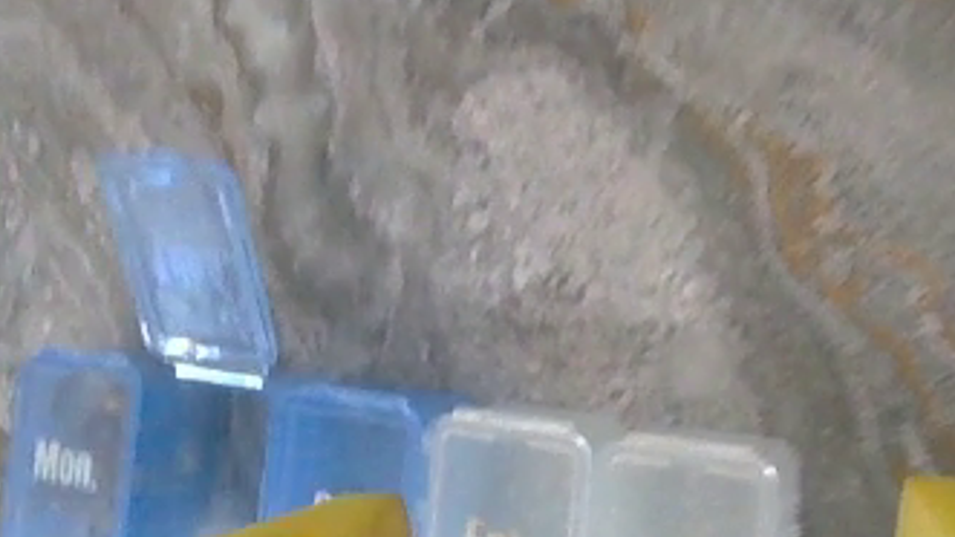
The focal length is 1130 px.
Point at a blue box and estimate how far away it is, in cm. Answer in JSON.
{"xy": [180, 206], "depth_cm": 19.1}
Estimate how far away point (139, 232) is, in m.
0.193
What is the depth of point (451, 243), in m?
0.207
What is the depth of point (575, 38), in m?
0.203
